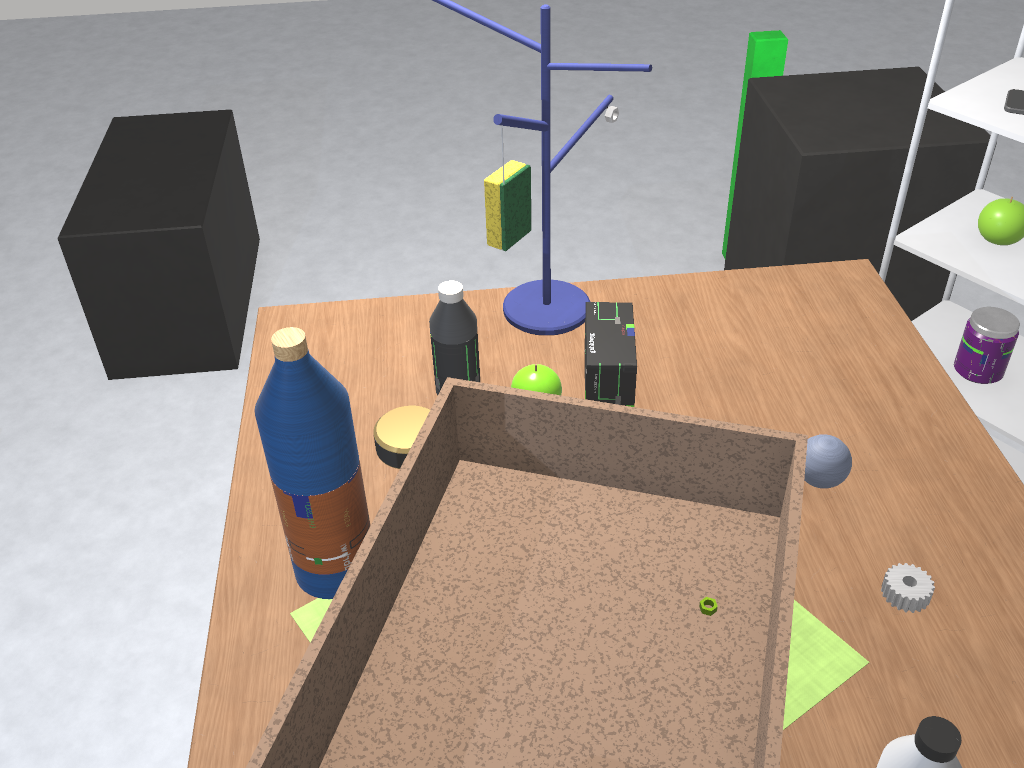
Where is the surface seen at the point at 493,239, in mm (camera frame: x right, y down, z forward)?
(-24, -185, 1304)

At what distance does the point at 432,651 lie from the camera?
3.322 feet

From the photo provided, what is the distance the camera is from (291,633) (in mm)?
1037

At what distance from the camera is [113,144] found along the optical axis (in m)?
2.829

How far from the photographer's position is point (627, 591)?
1064mm

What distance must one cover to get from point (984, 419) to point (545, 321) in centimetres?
86.8

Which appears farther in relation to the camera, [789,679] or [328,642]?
[789,679]

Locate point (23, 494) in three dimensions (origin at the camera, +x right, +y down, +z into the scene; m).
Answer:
(-1.159, 0.262, 2.415)

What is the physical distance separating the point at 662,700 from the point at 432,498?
0.336 m

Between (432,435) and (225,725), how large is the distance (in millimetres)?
353

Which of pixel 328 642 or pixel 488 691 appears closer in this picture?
pixel 328 642

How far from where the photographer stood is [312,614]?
105.4cm

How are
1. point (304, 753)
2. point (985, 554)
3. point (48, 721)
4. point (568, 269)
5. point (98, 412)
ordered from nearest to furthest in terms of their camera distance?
1. point (304, 753)
2. point (985, 554)
3. point (48, 721)
4. point (98, 412)
5. point (568, 269)

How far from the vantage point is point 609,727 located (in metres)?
0.943

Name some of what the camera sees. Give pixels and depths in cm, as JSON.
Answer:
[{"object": "bottle", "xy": [312, 464], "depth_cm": 94.5}, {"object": "sponge", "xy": [508, 205], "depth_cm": 127.1}]

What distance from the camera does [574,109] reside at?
396.8cm

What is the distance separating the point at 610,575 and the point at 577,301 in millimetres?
491

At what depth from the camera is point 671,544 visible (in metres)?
1.112
